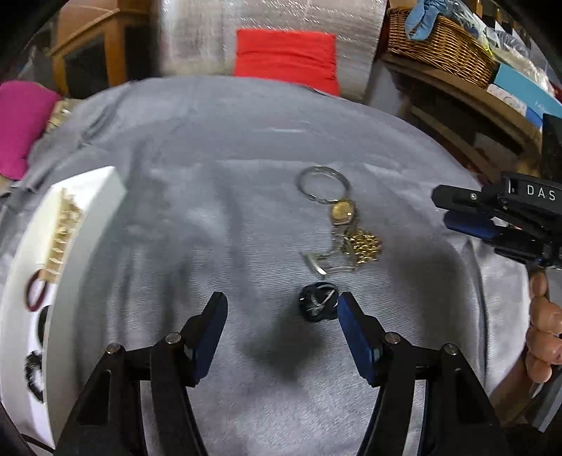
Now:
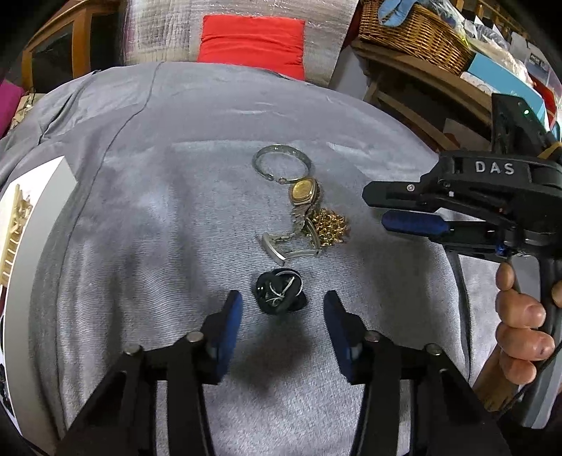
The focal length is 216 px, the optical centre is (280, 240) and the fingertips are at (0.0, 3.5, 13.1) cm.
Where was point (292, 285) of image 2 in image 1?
[331, 297]
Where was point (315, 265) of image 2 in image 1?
[352, 280]
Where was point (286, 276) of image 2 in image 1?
[326, 289]
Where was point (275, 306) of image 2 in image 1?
[315, 315]
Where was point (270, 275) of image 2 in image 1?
[312, 287]
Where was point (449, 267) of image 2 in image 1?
[473, 286]
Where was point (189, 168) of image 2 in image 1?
[235, 185]
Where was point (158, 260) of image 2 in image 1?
[211, 270]
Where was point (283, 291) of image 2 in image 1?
[323, 302]
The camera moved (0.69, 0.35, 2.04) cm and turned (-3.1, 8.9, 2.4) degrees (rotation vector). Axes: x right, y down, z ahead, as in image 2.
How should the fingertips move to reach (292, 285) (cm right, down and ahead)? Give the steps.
Same point in image 1: (331, 297)
Lens distortion: small
With the camera's turn undone = (331, 297) rotated by (3.1, -8.9, -2.4) degrees = (298, 282)
Shift in x = 298 - 292 = 6 px, too small to triangulate
Depth by eye ≈ 12.9 cm
Right of the camera = (x - centre x) * depth / focal length = (292 - 280) * 12.9 / 216 = 0.7 cm
Down from the camera = (y - centre y) * depth / focal length = (285 - 240) * 12.9 / 216 = 2.7 cm
From the fingertips = (right, down, depth) - fingertips = (0.7, 2.7, 12.9) - (0.0, 3.5, 13.1) = (0.7, -0.8, -0.2) cm
Between the fingers? yes
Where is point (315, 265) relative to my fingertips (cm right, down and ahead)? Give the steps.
Same point in image 1: (352, 280)
Lens distortion: small
With the camera's turn undone = (352, 280) rotated by (3.1, -8.9, -2.4) degrees = (317, 264)
Shift in x = 317 - 315 = 2 px, too small to triangulate
Depth by eye ≈ 15.9 cm
Right of the camera = (x - centre x) * depth / focal length = (315 - 280) * 15.9 / 216 = 2.6 cm
Down from the camera = (y - centre y) * depth / focal length = (265 - 240) * 15.9 / 216 = 1.8 cm
From the fingertips = (right, down, depth) - fingertips = (2.6, 1.8, 15.9) - (0.0, 3.5, 13.1) = (2.6, -1.7, 2.8) cm
Between the fingers? no
